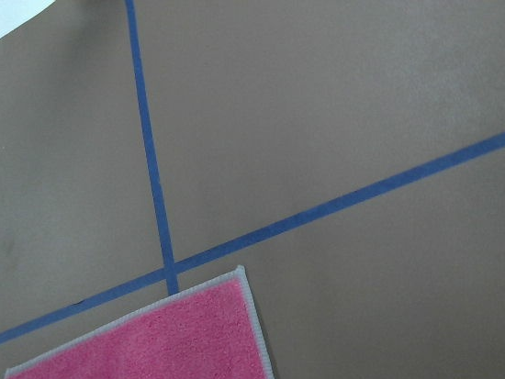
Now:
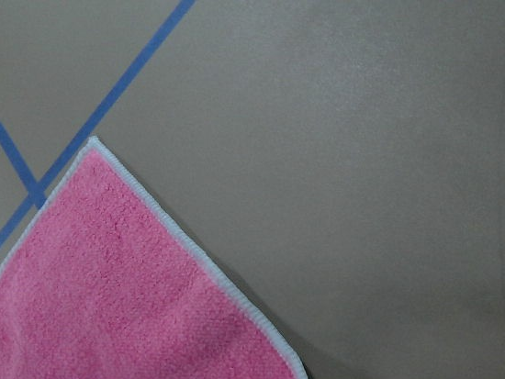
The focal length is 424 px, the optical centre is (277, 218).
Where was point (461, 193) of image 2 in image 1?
out of view
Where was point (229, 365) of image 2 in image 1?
out of view
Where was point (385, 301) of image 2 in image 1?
out of view
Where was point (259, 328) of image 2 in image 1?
out of view
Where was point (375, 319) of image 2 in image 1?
out of view
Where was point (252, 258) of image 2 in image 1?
out of view
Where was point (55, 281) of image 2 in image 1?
[166, 367]
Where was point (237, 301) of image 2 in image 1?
out of view
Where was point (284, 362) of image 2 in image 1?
out of view
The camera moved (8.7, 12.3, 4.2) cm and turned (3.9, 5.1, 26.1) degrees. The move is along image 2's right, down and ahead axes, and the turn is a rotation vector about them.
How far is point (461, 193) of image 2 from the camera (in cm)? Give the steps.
In image 1: out of view, so can't triangulate
Depth ~ 17.5 cm
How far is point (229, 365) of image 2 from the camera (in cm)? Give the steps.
In image 1: out of view, so can't triangulate
Depth ~ 19.8 cm
